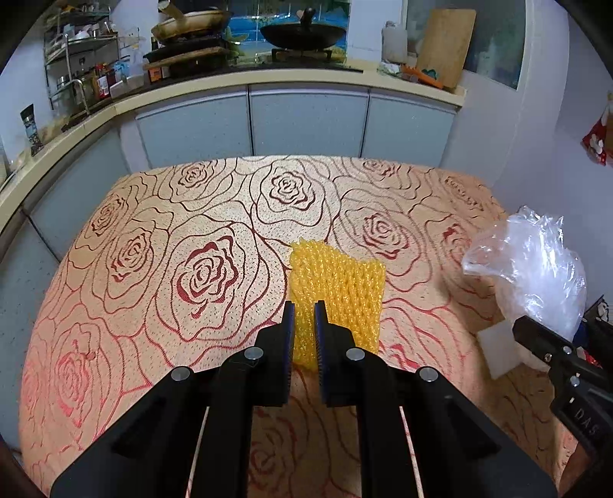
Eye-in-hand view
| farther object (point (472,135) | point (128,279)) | Point (472,135) |
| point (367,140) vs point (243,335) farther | Point (367,140) |
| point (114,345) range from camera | 0.134 m |
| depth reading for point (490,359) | 0.132 m |
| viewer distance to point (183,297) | 0.170 m |
